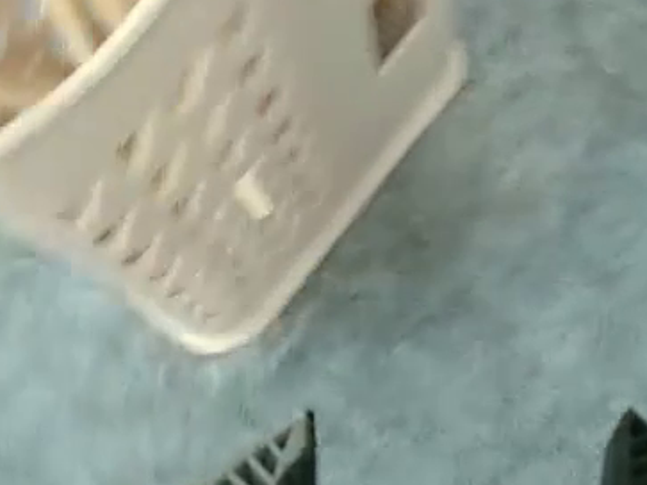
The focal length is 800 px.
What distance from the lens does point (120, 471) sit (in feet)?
0.88

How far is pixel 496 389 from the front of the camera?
0.24 meters

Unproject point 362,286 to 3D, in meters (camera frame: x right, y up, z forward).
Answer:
(0.013, -0.014, 0.261)

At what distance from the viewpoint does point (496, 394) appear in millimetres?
243

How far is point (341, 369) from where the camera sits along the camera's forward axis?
256 millimetres

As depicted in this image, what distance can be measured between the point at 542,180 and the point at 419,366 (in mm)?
72

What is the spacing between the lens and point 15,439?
0.917 ft

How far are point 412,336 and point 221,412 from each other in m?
0.07

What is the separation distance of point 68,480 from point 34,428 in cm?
2.2

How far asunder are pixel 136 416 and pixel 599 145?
0.577 ft

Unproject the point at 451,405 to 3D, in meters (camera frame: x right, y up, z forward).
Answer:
(0.040, -0.051, 0.245)

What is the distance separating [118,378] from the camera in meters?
0.28

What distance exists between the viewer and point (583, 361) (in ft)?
0.79

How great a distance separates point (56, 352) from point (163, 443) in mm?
50

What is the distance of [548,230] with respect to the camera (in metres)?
0.25

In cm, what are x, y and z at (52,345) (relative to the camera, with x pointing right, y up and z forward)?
(-9.2, -3.5, 28.4)

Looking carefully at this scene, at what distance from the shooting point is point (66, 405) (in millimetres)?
277

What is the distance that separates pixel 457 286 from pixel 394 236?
27 millimetres
